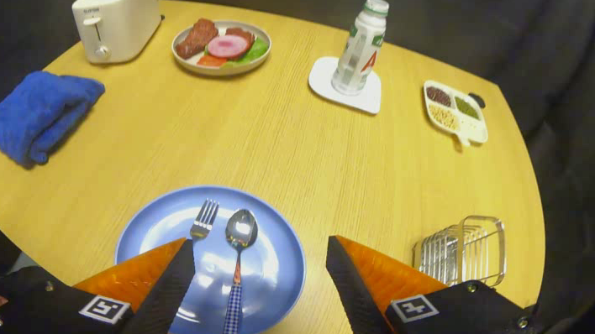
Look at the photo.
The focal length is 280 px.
Question: Which is nearer to the camera, would you say: the small divided dish at pixel x=455, y=112 or the spoon at pixel x=239, y=258?
Answer: spoon

Question: From this vantage point, how far off is the bottle at pixel x=361, y=46 in centimeters? Just the number.
Answer: 38

Question: Find the real distance, not the image one, between the table at pixel x=260, y=132 and the small divided dish at pixel x=455, y=112. Report lengths in centimeters. Just the number.
Answer: 40

Question: Estimate depth: the folded blue towel at pixel x=41, y=114. Report lengths in centimeters. Just the number.
Answer: 24

